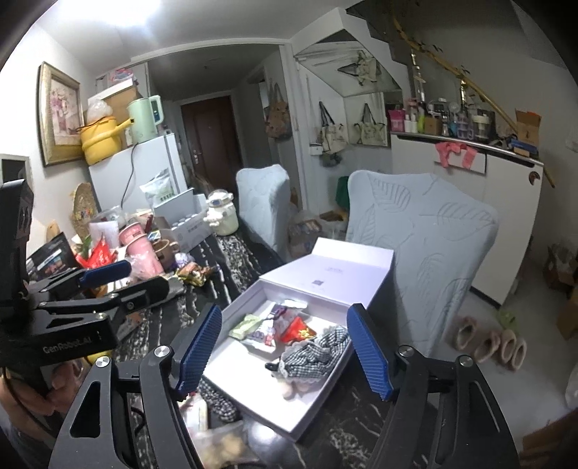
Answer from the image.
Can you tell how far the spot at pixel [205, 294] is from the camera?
20.4 inches
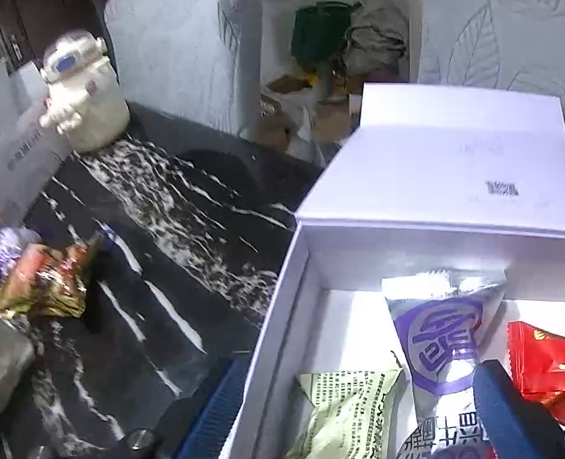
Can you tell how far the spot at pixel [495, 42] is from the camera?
13.6 inches
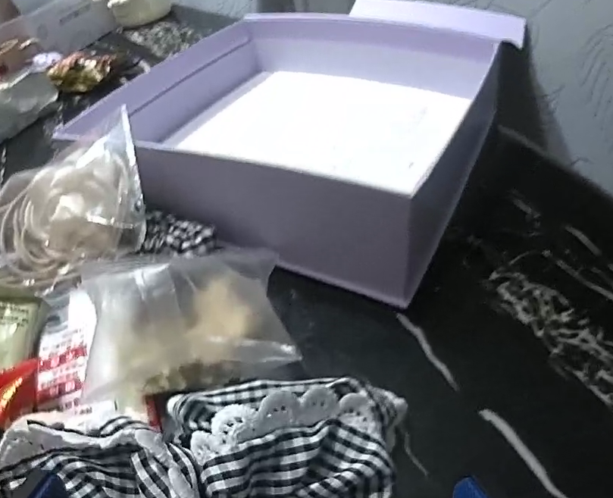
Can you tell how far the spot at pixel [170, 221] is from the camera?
9.0 inches
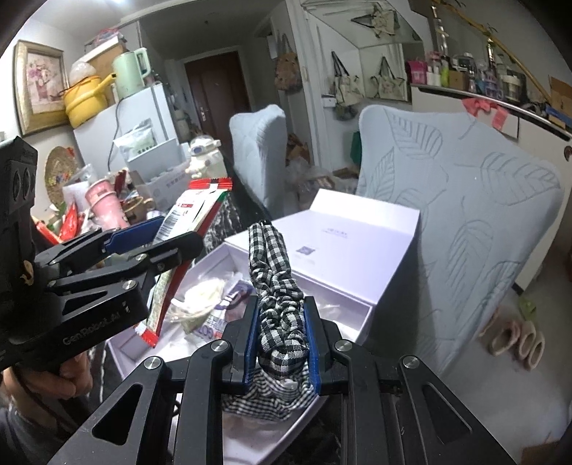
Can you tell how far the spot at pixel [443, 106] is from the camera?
36.7 inches
